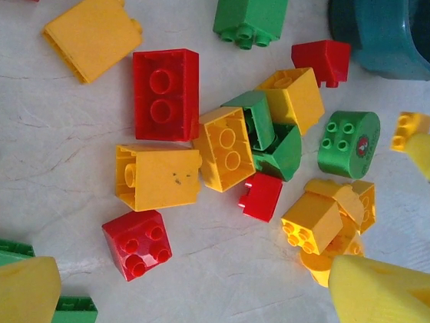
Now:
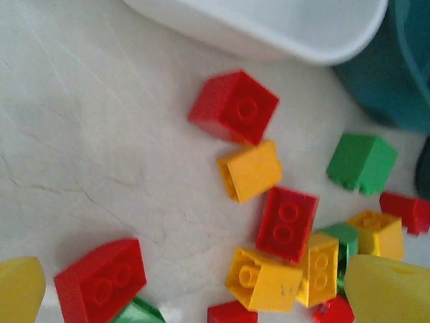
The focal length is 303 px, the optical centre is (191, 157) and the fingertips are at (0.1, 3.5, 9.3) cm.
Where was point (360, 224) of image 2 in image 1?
[270, 87]
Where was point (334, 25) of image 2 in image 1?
out of view
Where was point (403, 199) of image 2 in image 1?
[312, 44]
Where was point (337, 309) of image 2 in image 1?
[261, 187]
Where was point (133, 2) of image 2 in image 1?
out of view
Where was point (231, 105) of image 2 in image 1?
out of view
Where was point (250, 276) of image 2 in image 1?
[133, 173]
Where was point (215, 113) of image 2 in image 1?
out of view
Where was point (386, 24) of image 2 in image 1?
out of view
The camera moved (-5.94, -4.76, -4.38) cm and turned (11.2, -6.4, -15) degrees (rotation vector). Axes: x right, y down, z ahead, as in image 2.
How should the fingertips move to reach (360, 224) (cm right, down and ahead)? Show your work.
In image 1: (270, 87)
Lens distortion: small
Without the rotation = (270, 87) rotated by (-11.2, 6.4, 15) degrees = (313, 173)
Parallax in y = 173 - 224 = -51 px
Pixels from centre = 173 - 157 = 16 px
Depth = (focal length × move down - pixels from centre × move ahead) / parallax = (303 × (-4.76) - 16 × (-4.38)) / (-51) = (-1442.28 - (-70.08)) / (-51) = -1372.2 / (-51) = 26.9 cm
Right of the camera ≈ 15.2 cm
Down from the camera ≈ 6.0 cm
Offset = (right, down, depth) - fingertips = (15.2, 6.0, 26.9) - (0.1, 3.5, 9.3) = (15.1, 2.5, 17.6) cm
If I closed now, would that point be between the fingertips? no
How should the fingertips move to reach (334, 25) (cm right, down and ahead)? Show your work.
In image 1: out of view, so can't triangulate
Estimated depth ≈ 18.7 cm
Right of the camera ≈ 9.0 cm
Down from the camera ≈ -8.3 cm
Offset = (right, down, depth) - fingertips = (9.0, -8.3, 18.7) - (0.1, 3.5, 9.3) = (8.9, -11.8, 9.4) cm
If I closed now, would that point be between the fingertips? no
